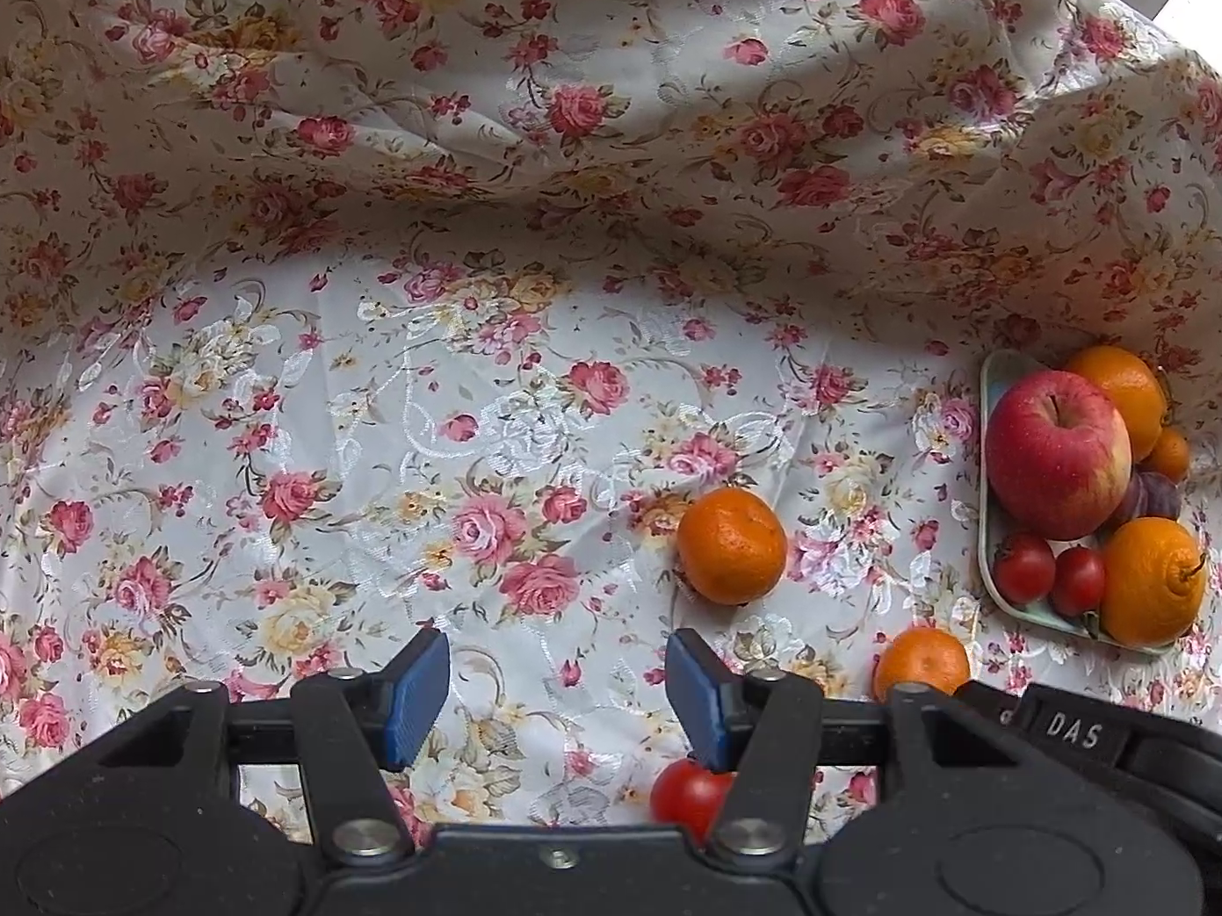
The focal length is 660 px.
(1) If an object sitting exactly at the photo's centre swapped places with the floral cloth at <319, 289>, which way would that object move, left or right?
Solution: Left
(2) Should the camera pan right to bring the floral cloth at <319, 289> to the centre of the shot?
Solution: No
